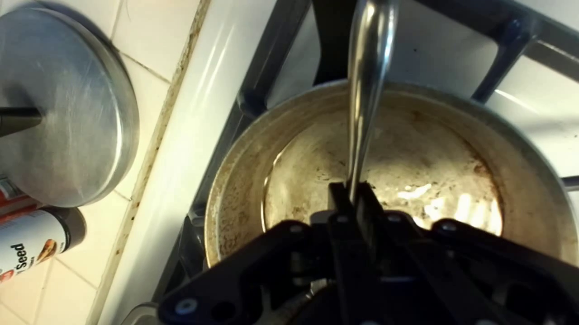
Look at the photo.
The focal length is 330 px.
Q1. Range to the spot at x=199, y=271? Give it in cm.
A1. 27cm.

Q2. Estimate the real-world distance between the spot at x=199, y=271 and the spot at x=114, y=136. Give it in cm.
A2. I'd say 12cm.

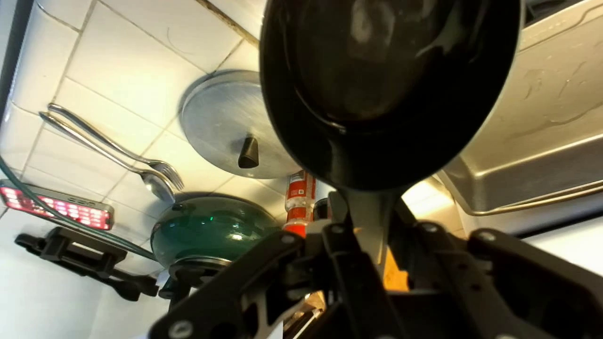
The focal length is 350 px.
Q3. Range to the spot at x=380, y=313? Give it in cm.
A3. 8cm.

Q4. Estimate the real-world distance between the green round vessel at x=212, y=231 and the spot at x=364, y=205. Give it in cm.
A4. I'd say 40cm.

